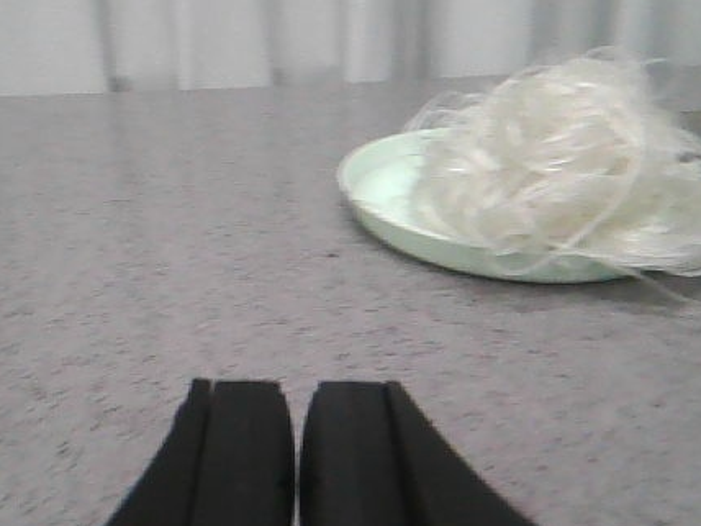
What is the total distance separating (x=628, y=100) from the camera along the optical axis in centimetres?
34.9

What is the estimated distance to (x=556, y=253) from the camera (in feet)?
1.132

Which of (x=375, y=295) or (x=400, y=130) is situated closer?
(x=375, y=295)

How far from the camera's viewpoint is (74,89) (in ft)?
2.177

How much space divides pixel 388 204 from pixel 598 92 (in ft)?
0.423

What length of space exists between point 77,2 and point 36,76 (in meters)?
0.070

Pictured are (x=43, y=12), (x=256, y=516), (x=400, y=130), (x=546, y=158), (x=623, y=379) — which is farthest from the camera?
(x=43, y=12)

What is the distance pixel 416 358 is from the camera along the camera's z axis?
0.310m

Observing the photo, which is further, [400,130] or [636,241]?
[400,130]

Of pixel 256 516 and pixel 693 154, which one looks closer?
pixel 256 516

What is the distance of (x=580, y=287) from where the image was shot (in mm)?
365

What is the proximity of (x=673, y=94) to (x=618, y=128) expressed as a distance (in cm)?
38.1

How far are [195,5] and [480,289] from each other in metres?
0.408

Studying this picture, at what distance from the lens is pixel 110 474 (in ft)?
0.806

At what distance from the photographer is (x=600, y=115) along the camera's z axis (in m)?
0.342

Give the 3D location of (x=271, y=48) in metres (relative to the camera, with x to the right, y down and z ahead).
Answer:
(-0.069, -0.187, 0.696)

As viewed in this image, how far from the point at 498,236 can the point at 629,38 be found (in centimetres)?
50.3

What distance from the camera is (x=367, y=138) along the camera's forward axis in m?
0.565

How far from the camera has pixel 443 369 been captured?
0.302 meters

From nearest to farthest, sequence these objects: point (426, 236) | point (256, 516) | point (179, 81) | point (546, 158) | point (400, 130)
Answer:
1. point (256, 516)
2. point (546, 158)
3. point (426, 236)
4. point (400, 130)
5. point (179, 81)

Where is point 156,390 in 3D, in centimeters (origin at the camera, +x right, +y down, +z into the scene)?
(-7.0, 4.6, 28.6)

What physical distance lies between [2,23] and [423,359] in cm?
49.6

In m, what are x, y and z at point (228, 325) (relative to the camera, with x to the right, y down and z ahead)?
(-0.050, 0.026, 0.328)
